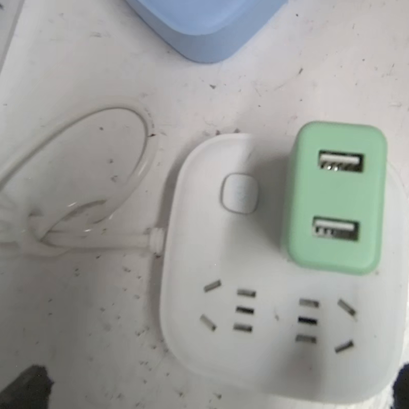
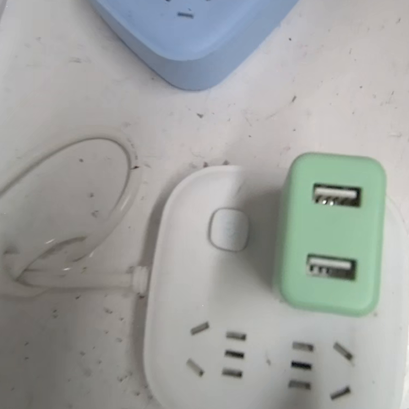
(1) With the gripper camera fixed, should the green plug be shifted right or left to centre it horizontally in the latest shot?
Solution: Left
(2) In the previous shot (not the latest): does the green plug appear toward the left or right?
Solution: Right
